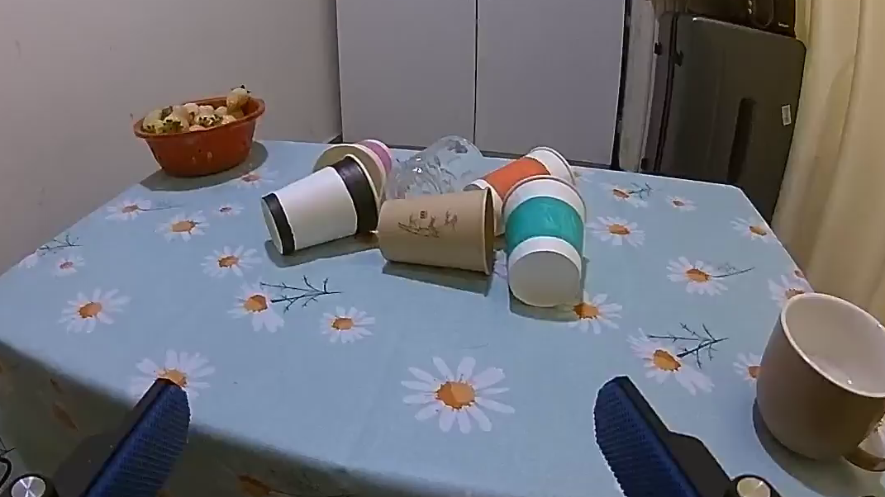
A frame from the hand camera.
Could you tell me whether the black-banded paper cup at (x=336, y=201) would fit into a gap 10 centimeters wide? yes
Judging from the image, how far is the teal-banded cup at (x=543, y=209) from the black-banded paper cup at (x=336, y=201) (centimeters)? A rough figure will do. 17
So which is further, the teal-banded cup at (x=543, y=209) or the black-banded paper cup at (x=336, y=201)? black-banded paper cup
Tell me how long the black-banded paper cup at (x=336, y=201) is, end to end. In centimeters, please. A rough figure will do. 10
